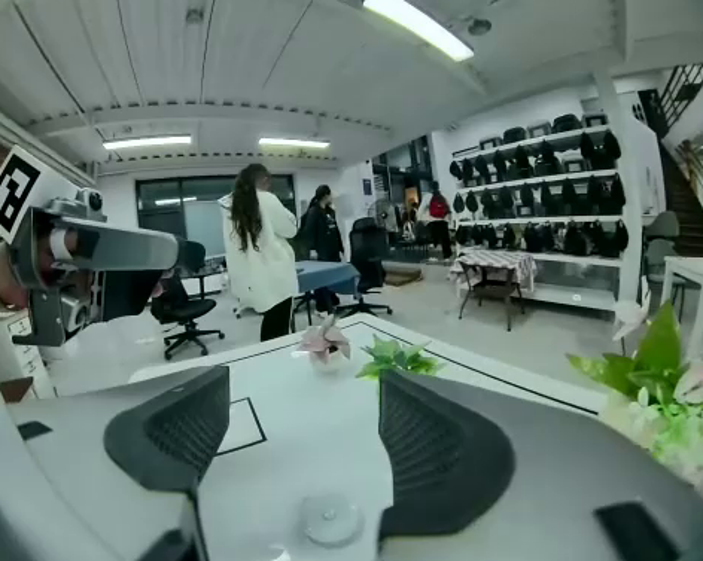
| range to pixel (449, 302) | 298.5 cm |
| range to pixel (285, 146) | 398.2 cm |
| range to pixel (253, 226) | 116.0 cm |
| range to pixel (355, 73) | 206.1 cm |
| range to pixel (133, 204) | 284.3 cm |
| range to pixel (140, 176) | 285.2 cm |
